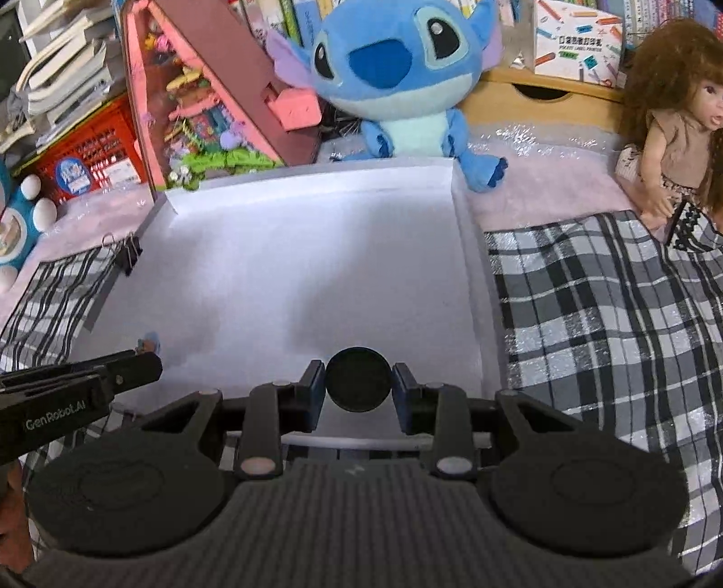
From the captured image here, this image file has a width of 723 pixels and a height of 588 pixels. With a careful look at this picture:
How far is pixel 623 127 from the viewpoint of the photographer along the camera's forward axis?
280 millimetres

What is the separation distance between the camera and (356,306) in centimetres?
22.6

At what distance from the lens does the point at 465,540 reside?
0.122 feet

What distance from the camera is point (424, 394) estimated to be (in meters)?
0.096

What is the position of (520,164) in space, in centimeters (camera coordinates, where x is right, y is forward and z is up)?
(16.9, 30.4, 12.8)

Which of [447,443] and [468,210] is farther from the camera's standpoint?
[468,210]

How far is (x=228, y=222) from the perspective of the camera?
29.9cm

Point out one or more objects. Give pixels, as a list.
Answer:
- flat round black lid (358,379)

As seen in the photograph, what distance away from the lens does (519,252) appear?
0.237 m

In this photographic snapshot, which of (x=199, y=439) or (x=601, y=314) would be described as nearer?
(x=199, y=439)

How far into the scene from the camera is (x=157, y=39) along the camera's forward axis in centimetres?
19.2

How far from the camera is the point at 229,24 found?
23.3 centimetres

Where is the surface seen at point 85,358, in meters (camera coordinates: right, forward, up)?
(-0.222, 0.204, -0.057)

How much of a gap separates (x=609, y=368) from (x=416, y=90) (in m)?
0.236

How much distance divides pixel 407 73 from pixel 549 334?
20.7cm

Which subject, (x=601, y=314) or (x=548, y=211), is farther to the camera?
(x=548, y=211)

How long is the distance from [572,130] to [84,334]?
0.538m

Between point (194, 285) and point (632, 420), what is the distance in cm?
33.7
